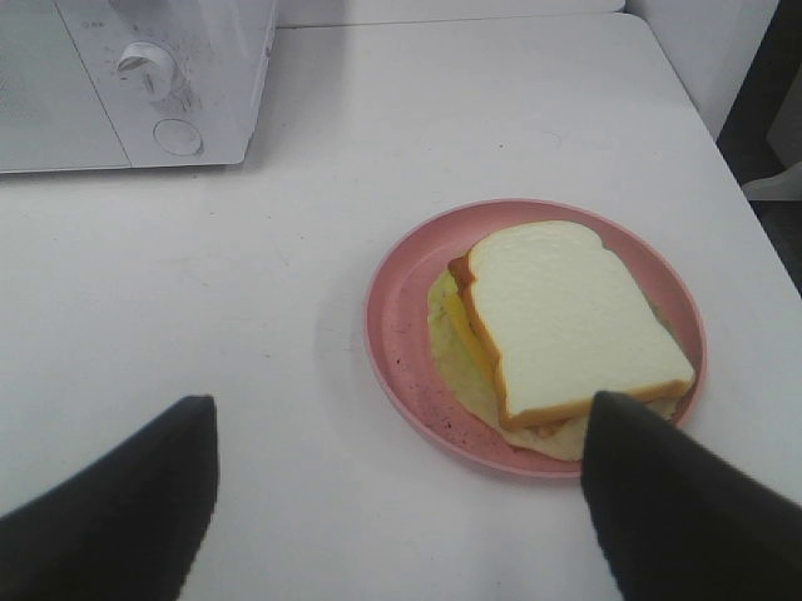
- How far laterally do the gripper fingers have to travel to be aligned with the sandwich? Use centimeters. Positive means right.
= 8.8
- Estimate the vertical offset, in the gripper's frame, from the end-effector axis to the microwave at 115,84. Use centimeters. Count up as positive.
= 3.9
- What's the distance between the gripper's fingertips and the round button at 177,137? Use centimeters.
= 43.9
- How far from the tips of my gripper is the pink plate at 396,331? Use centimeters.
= 29.4
